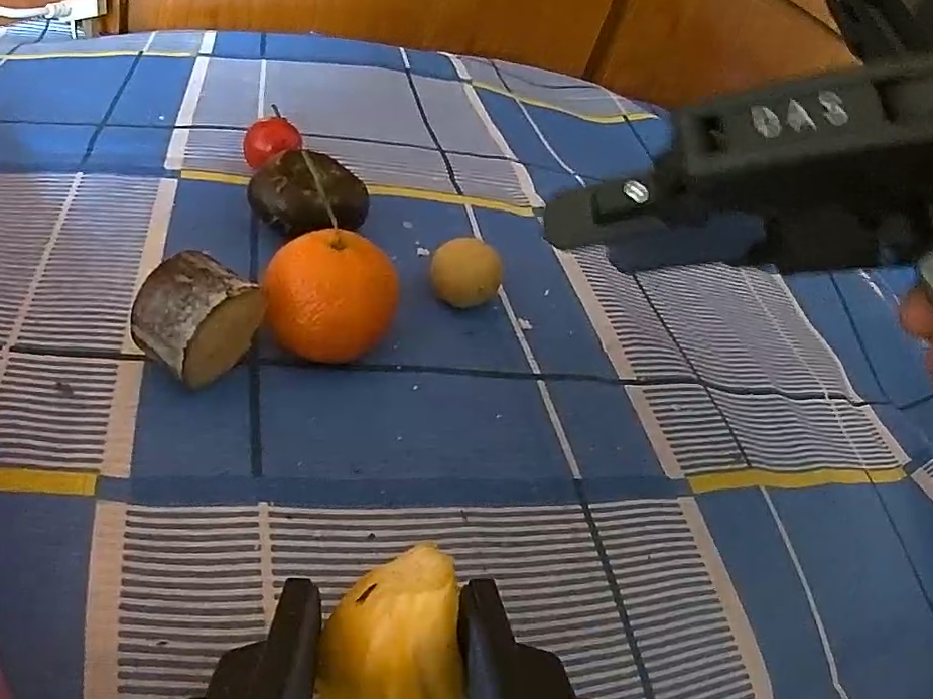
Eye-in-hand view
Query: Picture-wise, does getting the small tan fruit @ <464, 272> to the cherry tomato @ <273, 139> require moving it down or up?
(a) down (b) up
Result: (b)
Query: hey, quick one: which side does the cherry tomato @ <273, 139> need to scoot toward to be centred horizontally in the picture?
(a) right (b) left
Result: (a)
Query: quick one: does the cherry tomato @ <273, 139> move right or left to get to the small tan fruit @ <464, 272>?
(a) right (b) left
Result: (a)
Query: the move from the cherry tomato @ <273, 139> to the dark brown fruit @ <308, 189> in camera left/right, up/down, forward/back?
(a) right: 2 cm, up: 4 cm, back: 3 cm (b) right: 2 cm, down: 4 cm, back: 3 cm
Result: (b)
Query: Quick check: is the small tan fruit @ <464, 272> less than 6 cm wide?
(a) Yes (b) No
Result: (a)
